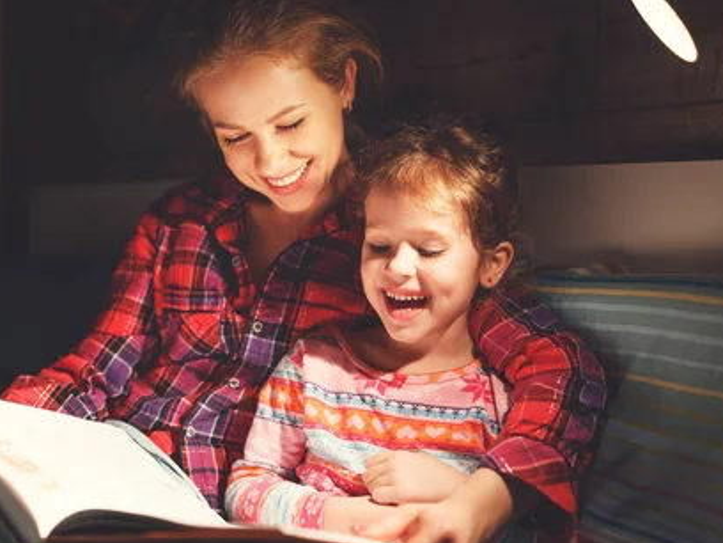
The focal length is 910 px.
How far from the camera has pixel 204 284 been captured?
132cm

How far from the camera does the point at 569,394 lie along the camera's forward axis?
96 cm

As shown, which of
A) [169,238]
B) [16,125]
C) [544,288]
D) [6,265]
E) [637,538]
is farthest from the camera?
[16,125]

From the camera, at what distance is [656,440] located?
0.95 meters

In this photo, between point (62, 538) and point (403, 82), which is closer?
point (62, 538)

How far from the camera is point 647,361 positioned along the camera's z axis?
100 centimetres

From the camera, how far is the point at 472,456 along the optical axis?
38.8 inches

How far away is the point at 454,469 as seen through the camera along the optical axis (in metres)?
0.94

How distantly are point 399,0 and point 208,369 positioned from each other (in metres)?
0.66

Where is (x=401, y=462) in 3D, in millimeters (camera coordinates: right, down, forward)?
(40, 192, 913)

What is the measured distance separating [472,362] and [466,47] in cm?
57

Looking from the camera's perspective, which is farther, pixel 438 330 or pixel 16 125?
pixel 16 125

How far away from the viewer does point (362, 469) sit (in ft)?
3.30

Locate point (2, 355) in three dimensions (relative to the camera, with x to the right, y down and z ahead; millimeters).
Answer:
(-633, 148, 1572)

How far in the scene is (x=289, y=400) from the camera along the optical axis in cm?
108

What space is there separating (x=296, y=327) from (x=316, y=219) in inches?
6.2

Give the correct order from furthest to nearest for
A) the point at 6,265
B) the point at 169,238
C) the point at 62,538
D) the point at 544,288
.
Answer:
1. the point at 6,265
2. the point at 169,238
3. the point at 544,288
4. the point at 62,538

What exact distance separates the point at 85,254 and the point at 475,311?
1.29 metres

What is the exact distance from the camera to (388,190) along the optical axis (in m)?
1.02

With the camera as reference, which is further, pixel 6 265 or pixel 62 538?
pixel 6 265

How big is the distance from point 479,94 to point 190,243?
49cm

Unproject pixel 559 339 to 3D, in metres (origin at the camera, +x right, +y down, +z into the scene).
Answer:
(0.22, 0.07, 1.00)

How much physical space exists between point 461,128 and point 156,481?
20.8 inches
